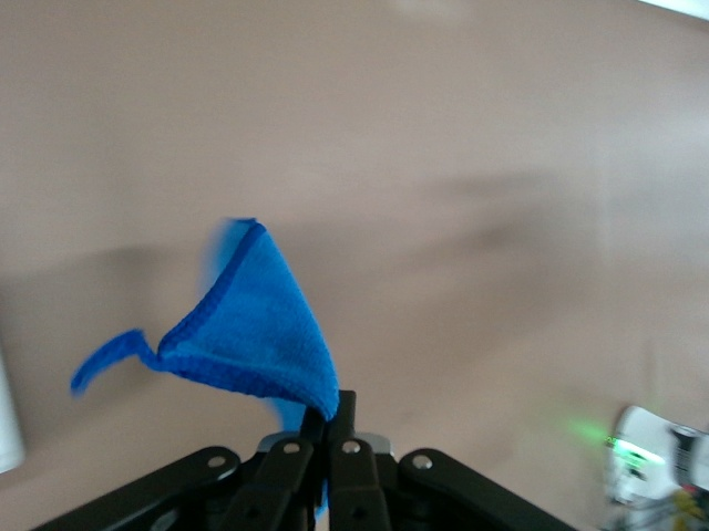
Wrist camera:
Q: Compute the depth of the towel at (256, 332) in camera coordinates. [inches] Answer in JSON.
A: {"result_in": 6}
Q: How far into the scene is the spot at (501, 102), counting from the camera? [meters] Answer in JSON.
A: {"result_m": 0.71}
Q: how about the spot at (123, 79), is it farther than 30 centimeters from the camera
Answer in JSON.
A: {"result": true}
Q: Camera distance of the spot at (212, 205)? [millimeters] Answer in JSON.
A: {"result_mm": 468}
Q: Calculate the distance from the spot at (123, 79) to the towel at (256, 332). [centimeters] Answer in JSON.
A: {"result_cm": 39}
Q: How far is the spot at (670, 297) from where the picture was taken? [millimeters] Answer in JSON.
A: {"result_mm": 1124}
